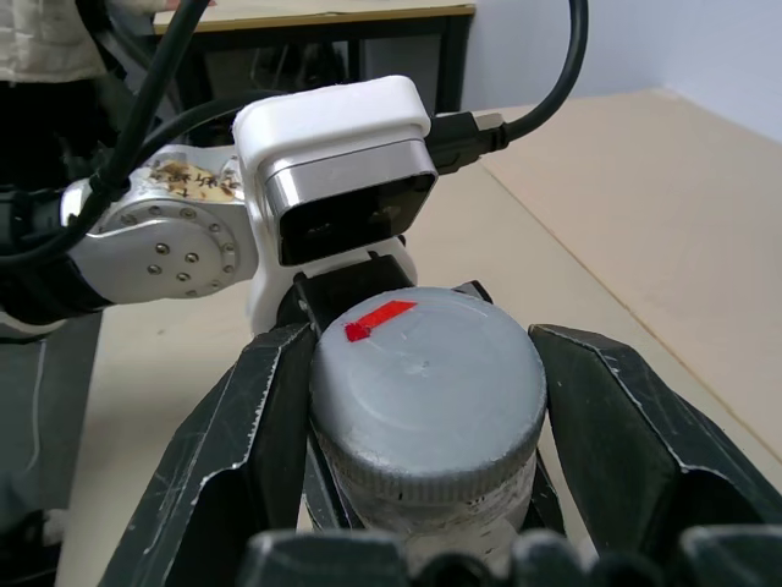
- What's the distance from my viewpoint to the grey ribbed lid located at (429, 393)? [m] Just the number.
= 0.086
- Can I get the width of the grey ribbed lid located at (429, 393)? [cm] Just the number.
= 4.2
